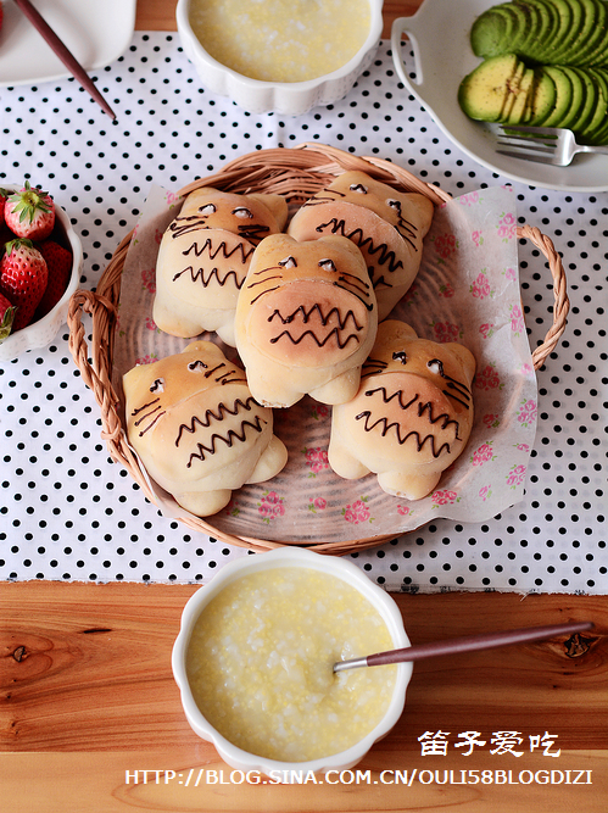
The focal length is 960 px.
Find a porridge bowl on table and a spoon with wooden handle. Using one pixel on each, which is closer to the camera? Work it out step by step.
Porridge bowl on table: pixel (289, 662), depth: about 52.1 cm
Spoon with wooden handle: pixel (463, 644), depth: about 47.0 cm
Depths: 47.0 < 52.1
Closer to the camera: spoon with wooden handle
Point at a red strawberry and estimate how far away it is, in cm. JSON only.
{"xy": [55, 274], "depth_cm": 58.8}
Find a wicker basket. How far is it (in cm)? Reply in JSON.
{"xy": [297, 188], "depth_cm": 63.8}
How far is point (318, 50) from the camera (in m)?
0.655
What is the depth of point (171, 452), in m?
0.549
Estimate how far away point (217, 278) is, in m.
0.573
